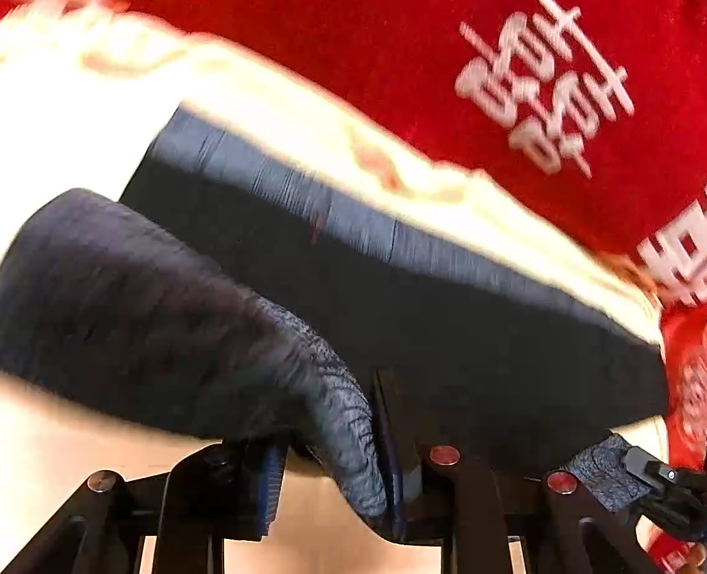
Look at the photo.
**Question:** How far into the scene is the pants near (391, 292), counting from the camera? A rough figure will do.
**Answer:** 29cm

**Question:** How far into the scene is the red blanket near (391, 10), counting from the camera? A rough figure will do.
**Answer:** 22cm

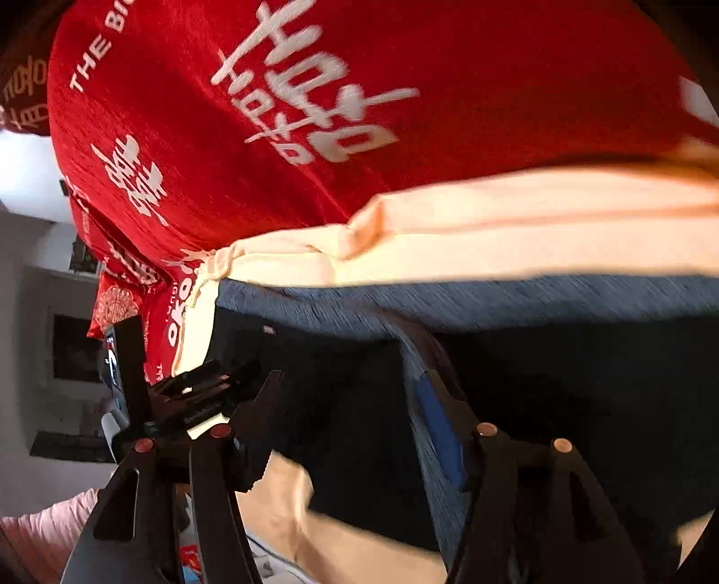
**Question:** How far into the scene is the spot at (561, 242), counting from the camera? A rough figure will do.
**Answer:** 15cm

**Question:** How far into the scene is the spot at (473, 264), counting from the camera? A rough figure will do.
**Answer:** 19cm

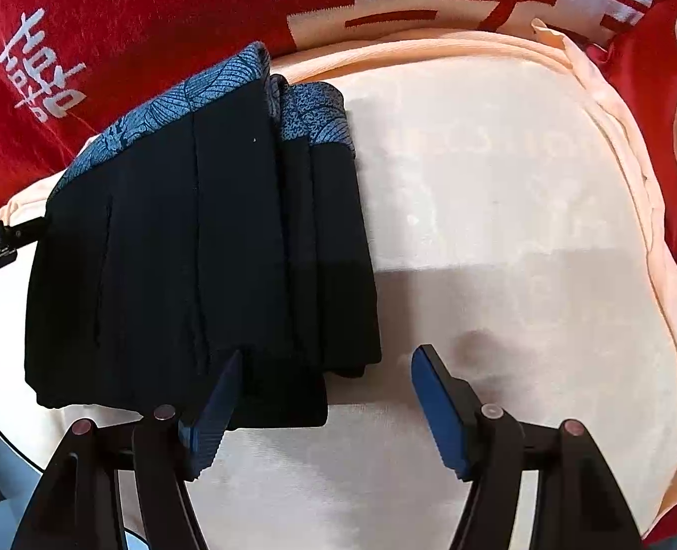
**Question:** How far into the scene is the spot at (402, 238), counting from the camera? A rough figure will do.
**Answer:** 17cm

**Question:** How far into the scene is the cream cloth near (511, 231), counting from the camera? A rough figure will do.
**Answer:** 16cm

